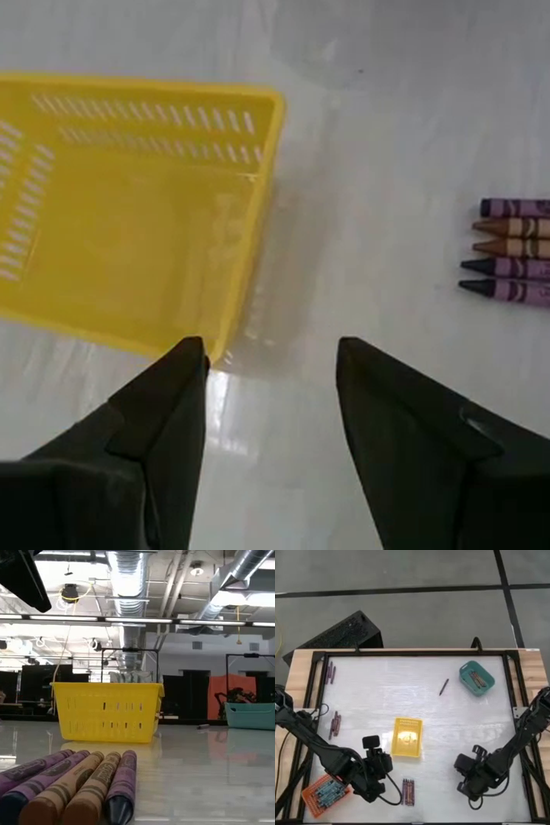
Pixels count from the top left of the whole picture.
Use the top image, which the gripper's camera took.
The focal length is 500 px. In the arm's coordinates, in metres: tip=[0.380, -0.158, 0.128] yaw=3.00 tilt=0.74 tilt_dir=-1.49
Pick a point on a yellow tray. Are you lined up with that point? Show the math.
Yellow tray: at (104, 209)
Where the gripper would land if lowered vertically: (303, 418)
Gap right in the picture ≈ -0.101 m
Gap up in the picture ≈ 0.111 m
Picture right, in the arm's axes = (cos(yaw), sin(yaw)) = (cos(3.00), sin(3.00)) = (-0.990, 0.141)
Picture up, in the arm's axes = (-sin(yaw), cos(yaw)) = (-0.141, -0.990)
Move = gap right · picture right + gap up · picture up = -0.101 · (-0.990, 0.141) + 0.111 · (-0.141, -0.990) = (0.084, -0.124) m
Target = tip + move = (0.380, -0.158) + (0.084, -0.124) = (0.464, -0.282) m
Distance to move = √(0.084² + (-0.124)²) = 0.150 m
Lined up (within 0.02 m)? 0.150 ≥ 0.02, so no
